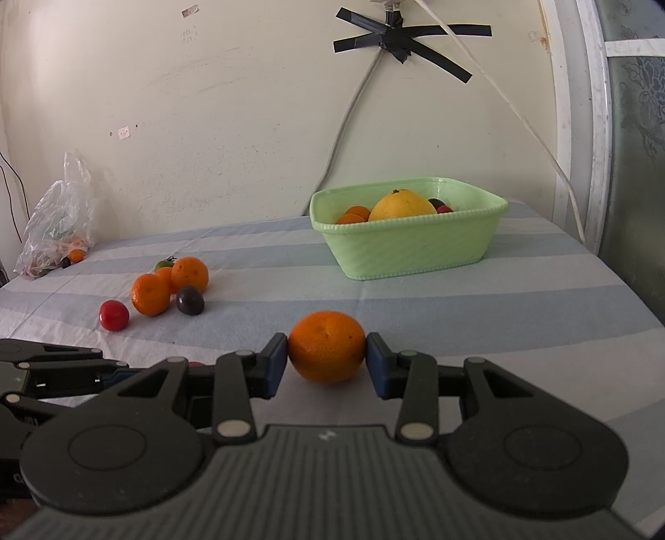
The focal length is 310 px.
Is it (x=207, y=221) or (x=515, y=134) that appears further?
(x=207, y=221)

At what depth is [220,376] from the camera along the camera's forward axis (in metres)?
0.081

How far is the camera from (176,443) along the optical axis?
4.6 cm

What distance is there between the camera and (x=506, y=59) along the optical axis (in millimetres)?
318

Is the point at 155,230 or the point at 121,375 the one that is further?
the point at 155,230

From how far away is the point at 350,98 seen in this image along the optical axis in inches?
15.49

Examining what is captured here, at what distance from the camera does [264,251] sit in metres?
0.352

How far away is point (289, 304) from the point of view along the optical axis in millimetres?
242

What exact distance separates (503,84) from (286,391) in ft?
1.555

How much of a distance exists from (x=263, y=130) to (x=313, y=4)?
0.709 feet

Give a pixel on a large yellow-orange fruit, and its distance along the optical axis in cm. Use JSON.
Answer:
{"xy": [402, 205], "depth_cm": 24.7}

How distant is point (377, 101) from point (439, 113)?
0.091m

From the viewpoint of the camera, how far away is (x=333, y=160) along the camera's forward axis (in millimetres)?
444

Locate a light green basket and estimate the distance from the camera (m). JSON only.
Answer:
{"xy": [410, 245], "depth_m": 0.233}

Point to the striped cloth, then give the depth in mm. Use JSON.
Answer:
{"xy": [478, 308], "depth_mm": 196}

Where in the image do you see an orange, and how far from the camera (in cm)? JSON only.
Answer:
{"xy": [327, 346], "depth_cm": 13.4}

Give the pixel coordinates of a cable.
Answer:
(345, 120)

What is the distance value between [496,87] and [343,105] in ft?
0.723

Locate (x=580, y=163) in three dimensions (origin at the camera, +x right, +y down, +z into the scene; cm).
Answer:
(38.1, -15.6, 32.6)

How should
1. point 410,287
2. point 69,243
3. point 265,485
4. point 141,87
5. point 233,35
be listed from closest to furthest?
1. point 265,485
2. point 410,287
3. point 233,35
4. point 141,87
5. point 69,243

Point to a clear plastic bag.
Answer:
(58, 224)

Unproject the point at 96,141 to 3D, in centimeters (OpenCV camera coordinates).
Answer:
(-48.0, -26.2, 47.2)

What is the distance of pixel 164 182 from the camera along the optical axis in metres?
0.499
